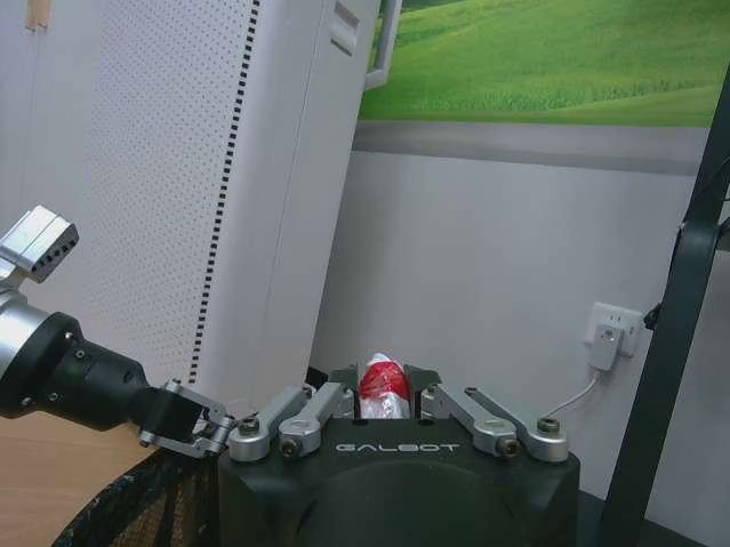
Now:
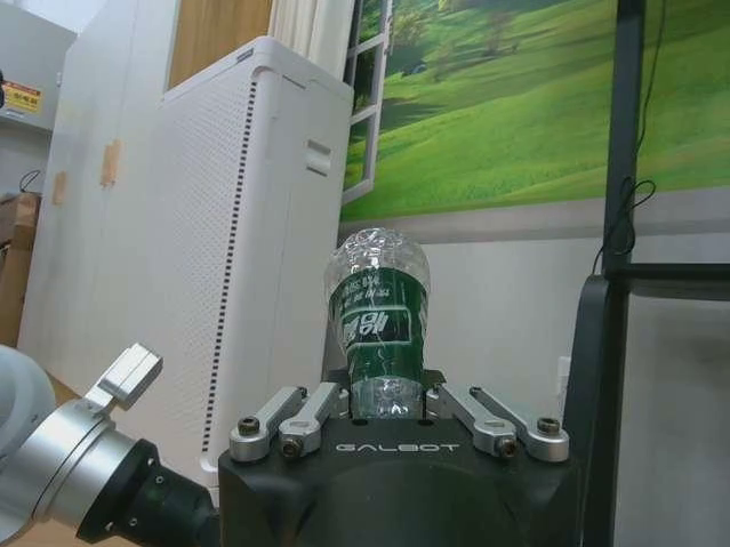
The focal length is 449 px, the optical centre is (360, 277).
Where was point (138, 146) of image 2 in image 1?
out of view
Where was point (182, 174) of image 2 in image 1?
[156, 25]
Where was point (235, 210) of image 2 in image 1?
[241, 85]
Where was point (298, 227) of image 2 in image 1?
[315, 119]
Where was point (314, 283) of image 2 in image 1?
[325, 192]
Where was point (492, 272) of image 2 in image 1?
[529, 200]
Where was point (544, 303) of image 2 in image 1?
[587, 241]
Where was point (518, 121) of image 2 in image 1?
[589, 17]
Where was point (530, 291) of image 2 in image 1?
[572, 227]
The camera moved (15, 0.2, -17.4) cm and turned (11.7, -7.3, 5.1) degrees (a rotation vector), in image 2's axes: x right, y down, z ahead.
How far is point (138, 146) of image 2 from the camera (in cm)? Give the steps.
Same point in image 1: out of view, so can't triangulate
Estimated depth ≈ 148.8 cm
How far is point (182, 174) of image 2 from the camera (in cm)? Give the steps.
Same point in image 1: (156, 25)
Lens distortion: small
Without the rotation = (156, 25) rotated by (-11.7, 7.3, -5.1) degrees = (220, 157)
Parallax in x = 220 - 182 = 38 px
Pixels from centre = 220 - 360 = -140 px
Depth = (focal length * move right - pixels from centre * move ahead) / parallax = (449 * 15 - (-140) * (-17.4)) / 38 = (6735 - 2436) / 38 = 4299 / 38 = 113.1 cm
